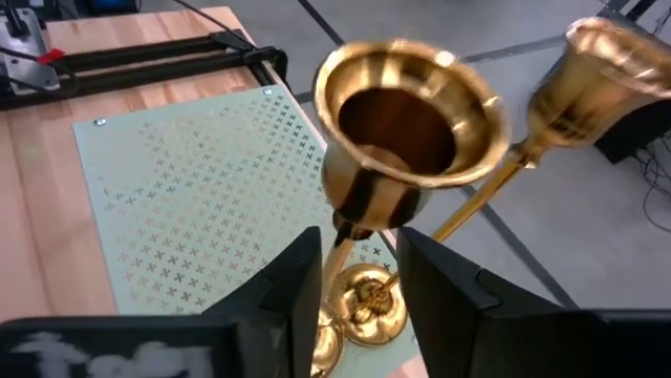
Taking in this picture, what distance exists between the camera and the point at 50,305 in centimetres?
34.4

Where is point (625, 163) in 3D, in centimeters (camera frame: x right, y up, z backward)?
(194.6, 16.2, -225.7)

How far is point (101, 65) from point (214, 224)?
0.32 metres

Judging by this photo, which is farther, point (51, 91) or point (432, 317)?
point (51, 91)

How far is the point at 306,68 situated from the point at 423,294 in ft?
6.76

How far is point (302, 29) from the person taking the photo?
2.21 meters

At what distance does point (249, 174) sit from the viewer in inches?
19.10

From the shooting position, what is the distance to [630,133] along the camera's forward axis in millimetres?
2130

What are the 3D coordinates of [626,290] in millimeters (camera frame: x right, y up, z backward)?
(1432, -503, -1655)

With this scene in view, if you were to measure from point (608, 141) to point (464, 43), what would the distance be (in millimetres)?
1208

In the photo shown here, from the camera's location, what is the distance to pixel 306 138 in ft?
1.80

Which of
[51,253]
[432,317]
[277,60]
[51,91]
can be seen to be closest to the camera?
[432,317]

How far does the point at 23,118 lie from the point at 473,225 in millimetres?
1639

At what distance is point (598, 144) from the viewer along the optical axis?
2276mm

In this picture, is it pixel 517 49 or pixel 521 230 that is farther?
pixel 517 49

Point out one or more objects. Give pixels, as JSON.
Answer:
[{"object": "gold candlestick", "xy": [404, 137]}]

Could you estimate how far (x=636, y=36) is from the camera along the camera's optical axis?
0.331 feet

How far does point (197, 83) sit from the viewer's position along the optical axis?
55.7 centimetres
